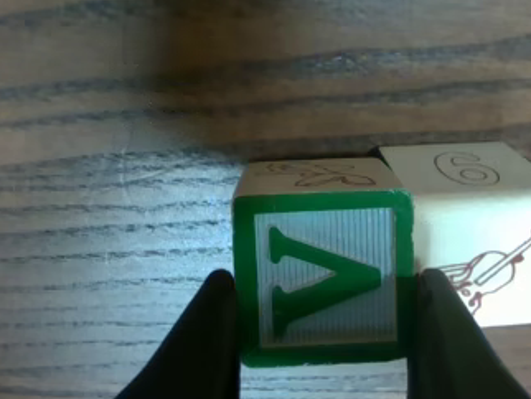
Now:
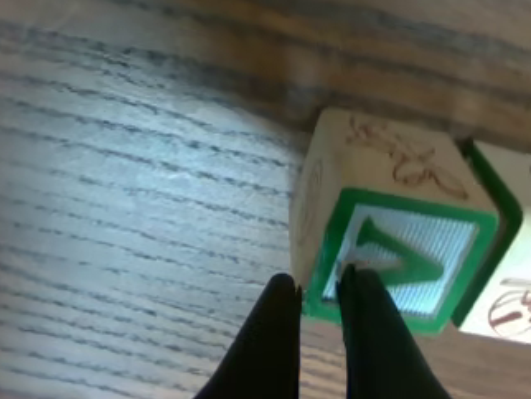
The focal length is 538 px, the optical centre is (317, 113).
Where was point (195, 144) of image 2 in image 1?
[131, 227]
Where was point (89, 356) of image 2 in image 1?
out of view
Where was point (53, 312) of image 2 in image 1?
out of view
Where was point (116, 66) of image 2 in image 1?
[39, 180]
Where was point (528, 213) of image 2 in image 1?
[414, 199]
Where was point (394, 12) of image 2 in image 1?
[258, 56]
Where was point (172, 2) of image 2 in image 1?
[65, 111]
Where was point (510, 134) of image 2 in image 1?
[415, 130]
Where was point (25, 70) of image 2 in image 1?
out of view
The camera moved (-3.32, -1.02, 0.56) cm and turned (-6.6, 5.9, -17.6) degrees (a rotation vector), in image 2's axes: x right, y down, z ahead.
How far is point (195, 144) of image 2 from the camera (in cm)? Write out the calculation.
Same point in image 1: (131, 227)
Lens distortion: small
Corrected for the turn = (131, 227) rotated by (6.6, -5.9, 17.6) degrees = (52, 96)
Shift in x = 52 - 195 = -143 px
Pixels from centre = 52 - 317 = -265 px
Depth = (focal length * move right - pixels from centre * move ahead) / shift = (538 * (-3.32) - (-265) * 0.56) / (-143) = (-1786.16 - (-148.4)) / (-143) = -1637.76 / (-143) = 11.5 cm
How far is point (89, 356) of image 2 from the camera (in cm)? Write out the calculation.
Same point in image 1: out of view, so can't triangulate
Estimated depth ≈ 13.9 cm
